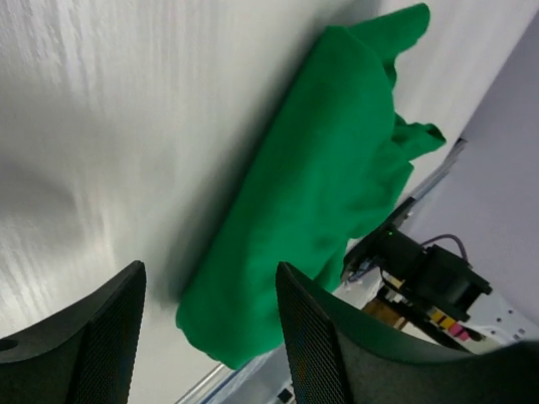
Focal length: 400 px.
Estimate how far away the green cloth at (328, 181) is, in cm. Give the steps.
Actual size ≈ 20.2 cm
Edge pixels: (225, 363), (428, 8)
Size in the image = sqrt((428 - 225)^2 + (363 - 8)^2) = 409 px
Distance from the camera = focal length * actual size / size in the image = 400 * 20.2 / 409 = 19.8 cm
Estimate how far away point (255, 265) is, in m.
0.191
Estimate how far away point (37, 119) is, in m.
0.111
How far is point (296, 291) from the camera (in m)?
0.114
